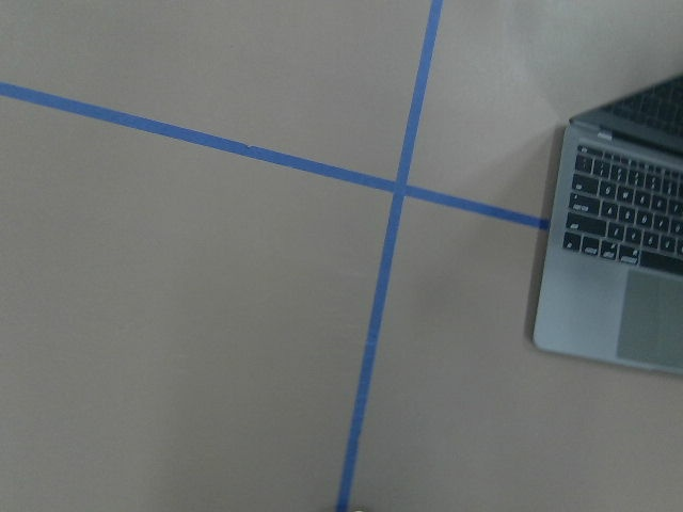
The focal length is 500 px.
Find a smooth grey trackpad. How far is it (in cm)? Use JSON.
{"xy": [651, 336], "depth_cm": 46.7}
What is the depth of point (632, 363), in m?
0.461
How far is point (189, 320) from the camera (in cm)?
39.4
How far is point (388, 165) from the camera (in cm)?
43.2
